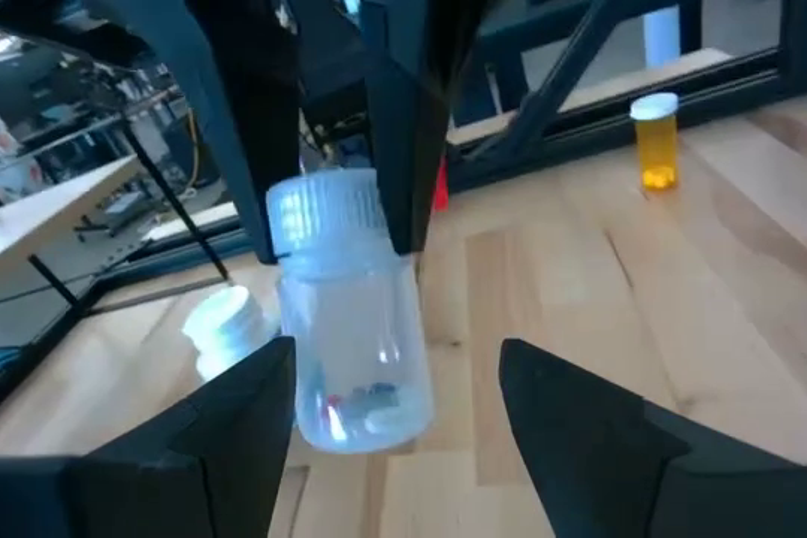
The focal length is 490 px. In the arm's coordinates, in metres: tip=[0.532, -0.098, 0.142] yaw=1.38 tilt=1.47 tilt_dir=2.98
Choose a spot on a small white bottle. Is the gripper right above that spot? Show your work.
Small white bottle: at (347, 283)
Where the gripper would land: (401, 357)
Offset right in the picture ≈ -0.006 m
Offset up in the picture ≈ 0.003 m
Picture right, in the arm's axes = (cos(yaw), sin(yaw)) = (cos(1.38), sin(1.38)) = (0.190, 0.982)
Picture up, in the arm's axes = (-sin(yaw), cos(yaw)) = (-0.982, 0.190)
Move = offset right · picture right + offset up · picture up = -0.006 · (0.190, 0.982) + 0.003 · (-0.982, 0.190) = (-0.004, -0.005) m
Goal = tip + move = (0.532, -0.098) + (-0.004, -0.005) = (0.528, -0.103) m
Distance to move = √((-0.004)² + (-0.005)²) = 0.006 m
Lined up (within 0.02 m)? 0.006 < 0.02, so yes
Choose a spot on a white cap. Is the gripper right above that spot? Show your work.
White cap: at (653, 106)
Where the gripper would land: (401, 357)
Offset right in the picture ≈ 0.181 m
Offset up in the picture ≈ 0.238 m
Picture right, in the arm's axes = (cos(yaw), sin(yaw)) = (cos(1.38), sin(1.38)) = (0.190, 0.982)
Picture up, in the arm's axes = (-sin(yaw), cos(yaw)) = (-0.982, 0.190)
Move = offset right · picture right + offset up · picture up = 0.181 · (0.190, 0.982) + 0.238 · (-0.982, 0.190) = (-0.199, 0.223) m
Goal = tip + move = (0.532, -0.098) + (-0.199, 0.223) = (0.333, 0.125) m
Distance to move = √((-0.199)² + 0.223²) = 0.299 m
Lined up (within 0.02 m)? 0.299 ≥ 0.02, so no
